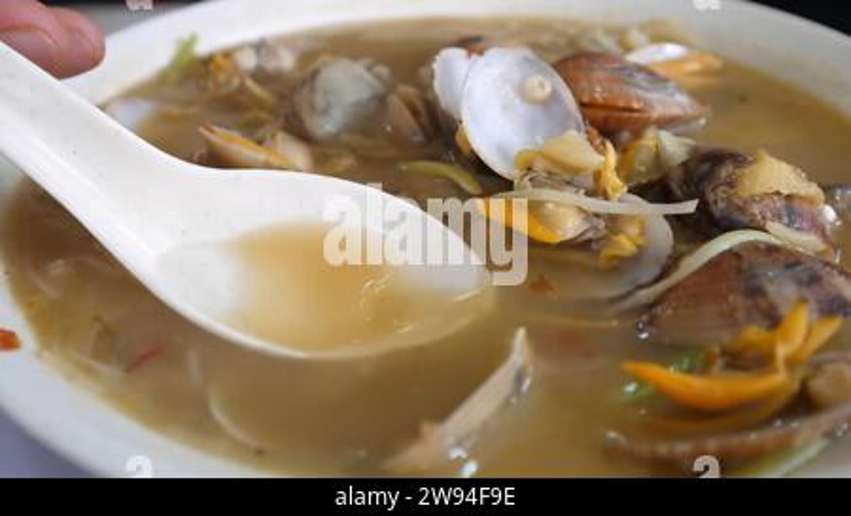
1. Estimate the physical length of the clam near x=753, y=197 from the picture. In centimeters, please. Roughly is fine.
4cm
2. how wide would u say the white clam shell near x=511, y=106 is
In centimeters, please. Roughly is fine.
3cm
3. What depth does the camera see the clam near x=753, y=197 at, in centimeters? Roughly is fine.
31cm
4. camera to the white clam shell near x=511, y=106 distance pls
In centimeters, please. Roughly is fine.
34cm
